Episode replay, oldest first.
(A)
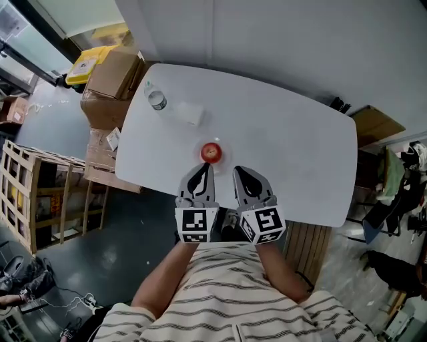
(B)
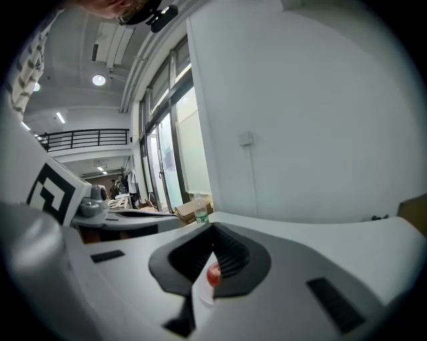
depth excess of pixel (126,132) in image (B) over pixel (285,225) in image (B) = 123 inches.
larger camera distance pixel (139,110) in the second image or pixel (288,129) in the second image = Pixel (139,110) in the second image.
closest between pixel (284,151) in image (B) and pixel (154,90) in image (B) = Pixel (284,151) in image (B).
